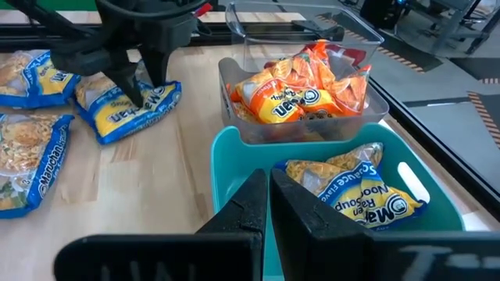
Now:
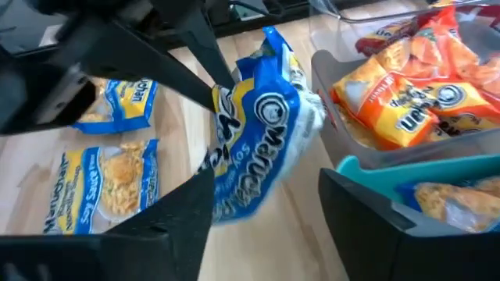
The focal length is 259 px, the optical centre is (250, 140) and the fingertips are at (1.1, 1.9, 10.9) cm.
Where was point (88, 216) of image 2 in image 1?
out of view
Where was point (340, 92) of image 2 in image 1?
[239, 90]
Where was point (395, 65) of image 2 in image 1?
[280, 74]
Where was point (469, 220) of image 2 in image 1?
[316, 183]
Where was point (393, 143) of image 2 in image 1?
[268, 123]
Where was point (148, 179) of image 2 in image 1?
[54, 147]
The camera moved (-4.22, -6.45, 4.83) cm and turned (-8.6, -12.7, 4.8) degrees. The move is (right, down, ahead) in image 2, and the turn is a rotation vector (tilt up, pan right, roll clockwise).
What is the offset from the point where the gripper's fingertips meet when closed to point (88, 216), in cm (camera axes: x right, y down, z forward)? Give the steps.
Same point in image 1: out of view, so can't triangulate
Estimated depth ≈ 24.0 cm
Right of the camera = (x - centre x) * depth / focal length = (88 - 250) * 24.0 / 259 = -15.0 cm
Down from the camera = (y - centre y) * depth / focal length = (216 - 140) * 24.0 / 259 = 7.0 cm
From the fingertips = (right, down, depth) - fingertips = (-15.0, 7.0, 24.0) - (1.1, 1.9, 10.9) = (-16.1, 5.1, 13.1) cm
Between the fingers? no
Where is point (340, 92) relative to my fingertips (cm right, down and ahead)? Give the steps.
Same point in image 1: (239, 90)
Lens distortion: small
Corrected for the turn = (239, 90) rotated by (8.6, 12.7, -4.8) degrees = (292, 46)
Shift in x = 292 - 340 = -48 px
Pixels from centre = 292 - 250 = 42 px
Depth = (focal length * move right - pixels from centre * move ahead) / shift = (259 * (-4.22) - 42 * 4.83) / (-48) = (-1092.98 - 202.86) / (-48) = -1295.84 / (-48) = 27.0 cm
Right of the camera = (x - centre x) * depth / focal length = (340 - 250) * 27.0 / 259 = 9.4 cm
Down from the camera = (y - centre y) * depth / focal length = (92 - 140) * 27.0 / 259 = -5.0 cm
From the fingertips = (right, down, depth) - fingertips = (9.4, -5.0, 27.0) - (1.1, 1.9, 10.9) = (8.3, -6.9, 16.1) cm
Between the fingers? no
